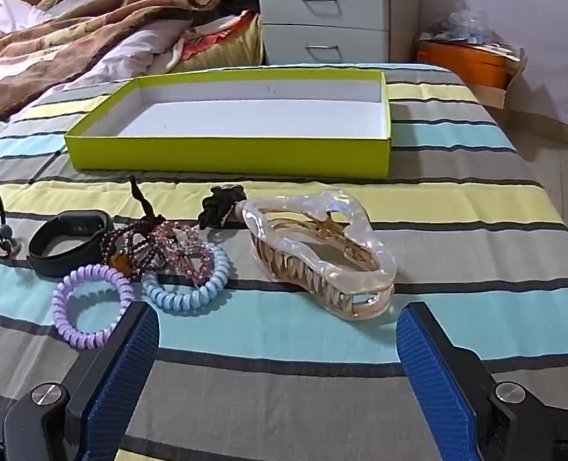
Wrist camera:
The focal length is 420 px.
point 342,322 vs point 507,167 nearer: Point 342,322.
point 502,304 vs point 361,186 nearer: Point 502,304.
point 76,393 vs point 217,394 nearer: Point 76,393.
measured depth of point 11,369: 18.8cm.
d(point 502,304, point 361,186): 13.4cm.
